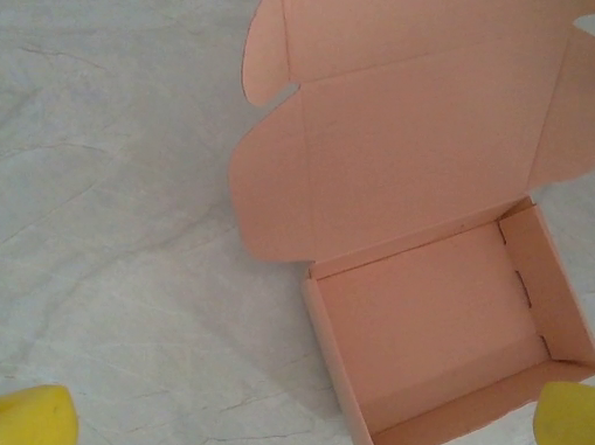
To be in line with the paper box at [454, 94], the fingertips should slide 2.7 in right.
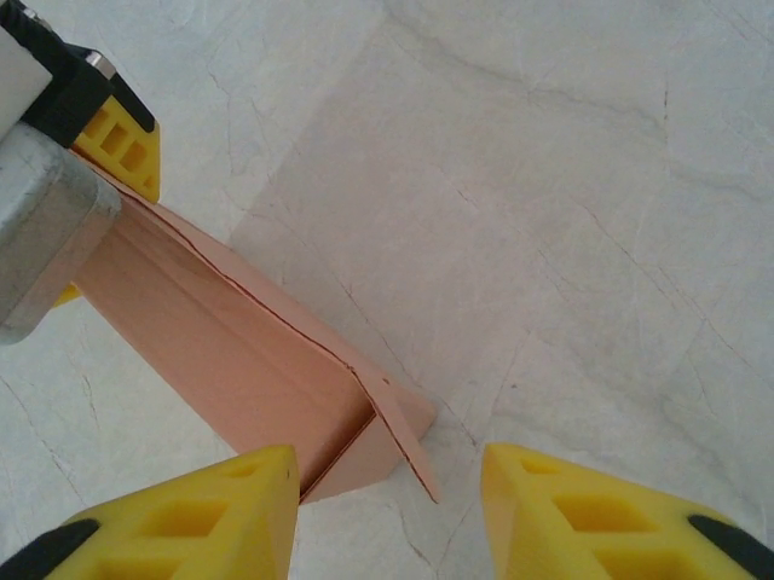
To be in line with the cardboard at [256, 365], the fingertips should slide 1.5 in left.
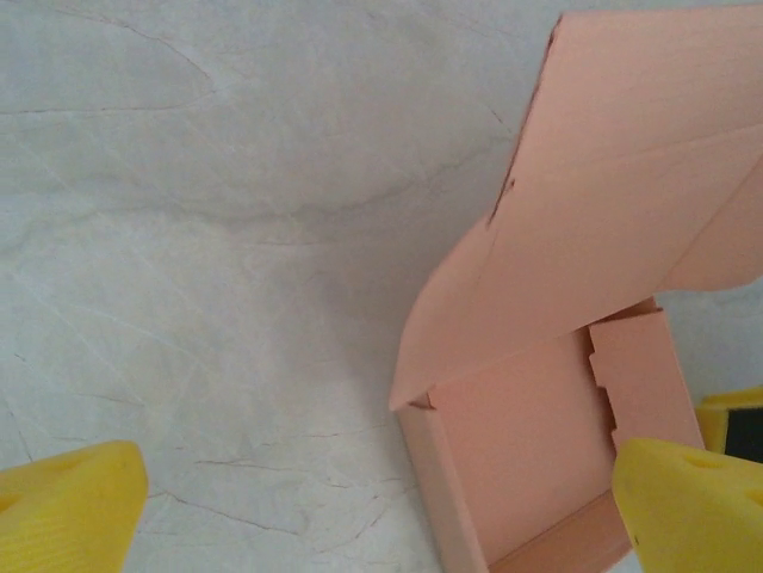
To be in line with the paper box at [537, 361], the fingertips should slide 3.6 in right.
